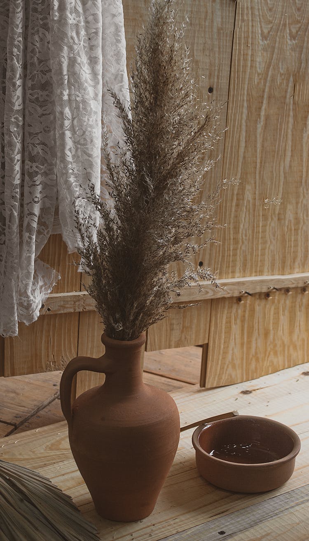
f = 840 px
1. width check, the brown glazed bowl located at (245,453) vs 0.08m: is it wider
yes
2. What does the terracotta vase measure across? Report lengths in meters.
0.15m
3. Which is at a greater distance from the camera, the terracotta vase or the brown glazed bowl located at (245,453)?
the brown glazed bowl
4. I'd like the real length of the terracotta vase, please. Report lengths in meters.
0.26m
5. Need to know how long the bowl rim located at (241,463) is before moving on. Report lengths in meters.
0.17m
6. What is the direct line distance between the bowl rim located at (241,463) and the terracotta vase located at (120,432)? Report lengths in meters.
0.25m
